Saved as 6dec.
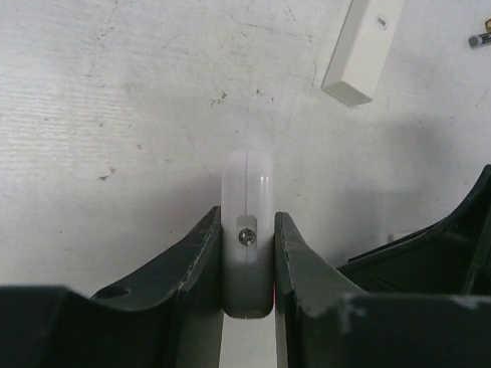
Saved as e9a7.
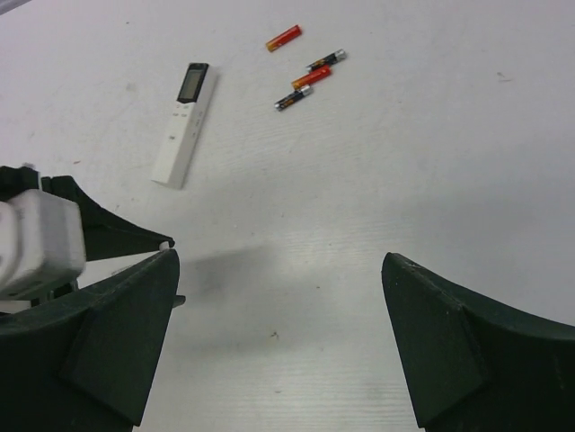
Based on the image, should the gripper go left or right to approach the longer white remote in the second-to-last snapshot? right
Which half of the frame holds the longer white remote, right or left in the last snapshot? left
